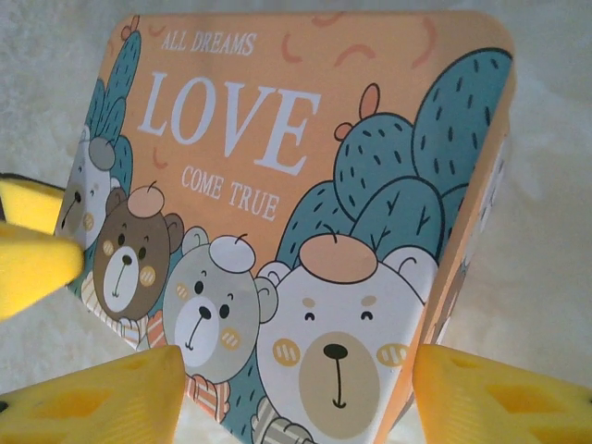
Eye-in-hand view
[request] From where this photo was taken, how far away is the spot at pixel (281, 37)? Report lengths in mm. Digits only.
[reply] 111
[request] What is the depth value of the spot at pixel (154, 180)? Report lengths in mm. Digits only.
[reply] 137
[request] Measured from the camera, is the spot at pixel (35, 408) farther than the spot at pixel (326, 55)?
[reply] no
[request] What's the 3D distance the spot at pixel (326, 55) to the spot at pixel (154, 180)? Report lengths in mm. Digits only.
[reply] 78
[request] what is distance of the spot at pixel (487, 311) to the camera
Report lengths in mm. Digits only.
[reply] 139
